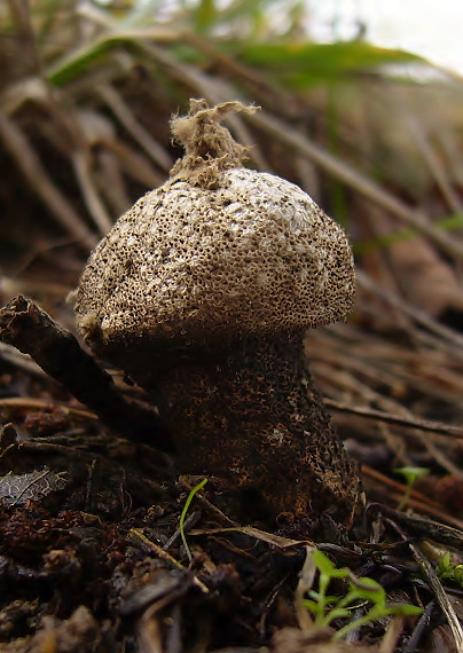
As far as I can tell, the mushroom cap at pixel (217, 265) is 0.13m from the camera.
From where the picture was taken, the small green sprout at pixel (350, 599) is about 0.12m away.
Seen from the camera, the mushroom stem at pixel (258, 426) lies at a depth of 0.14m.
Measured in 3D, the distance from the mushroom stem at pixel (258, 426) to the point at (171, 250) is 0.03m.
